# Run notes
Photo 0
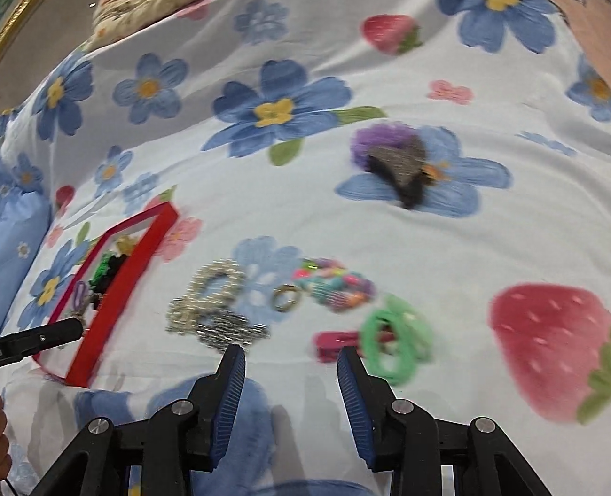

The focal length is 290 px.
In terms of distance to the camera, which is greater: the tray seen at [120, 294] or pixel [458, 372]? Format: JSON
{"result": "tray seen at [120, 294]"}
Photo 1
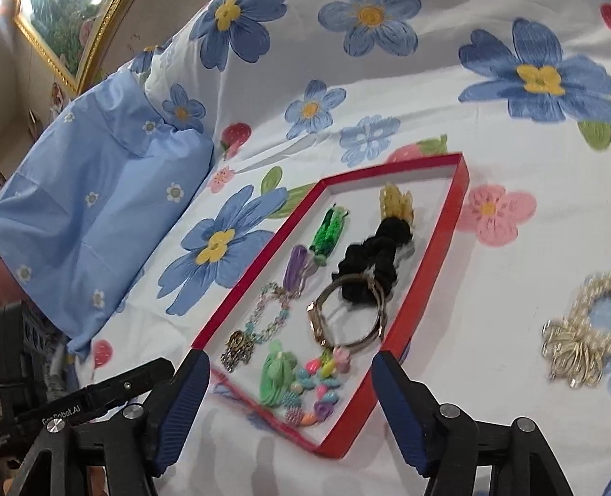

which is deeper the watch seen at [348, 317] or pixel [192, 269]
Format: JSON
{"result": "pixel [192, 269]"}
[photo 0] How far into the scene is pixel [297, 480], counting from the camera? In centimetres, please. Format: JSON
{"result_cm": 11.6}
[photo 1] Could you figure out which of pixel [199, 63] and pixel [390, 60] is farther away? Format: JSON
{"result": "pixel [199, 63]"}
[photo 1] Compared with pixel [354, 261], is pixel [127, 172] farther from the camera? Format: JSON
{"result": true}
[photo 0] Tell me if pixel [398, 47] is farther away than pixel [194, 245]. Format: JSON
{"result": true}
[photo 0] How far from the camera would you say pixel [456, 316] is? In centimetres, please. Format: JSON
{"result_cm": 16.3}
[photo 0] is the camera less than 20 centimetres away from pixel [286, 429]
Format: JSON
{"result": true}
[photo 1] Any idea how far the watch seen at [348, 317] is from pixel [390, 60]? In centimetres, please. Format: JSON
{"result_cm": 44.8}
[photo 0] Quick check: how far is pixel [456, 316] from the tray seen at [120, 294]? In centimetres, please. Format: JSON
{"result_cm": 34.4}
